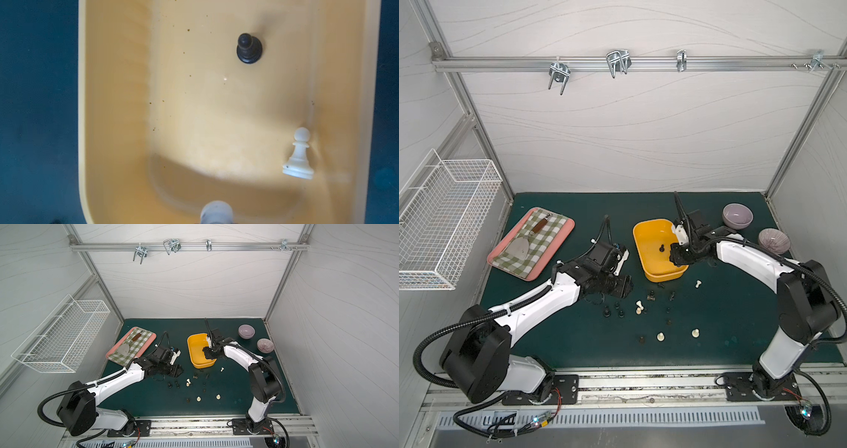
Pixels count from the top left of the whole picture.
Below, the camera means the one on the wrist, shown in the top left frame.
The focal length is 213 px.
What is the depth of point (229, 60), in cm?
17.6
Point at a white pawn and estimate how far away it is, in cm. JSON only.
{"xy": [299, 154], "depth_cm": 15.2}
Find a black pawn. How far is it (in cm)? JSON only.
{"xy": [249, 48], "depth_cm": 15.2}
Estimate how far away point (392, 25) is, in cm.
14.7
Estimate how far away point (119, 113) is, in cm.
16.2
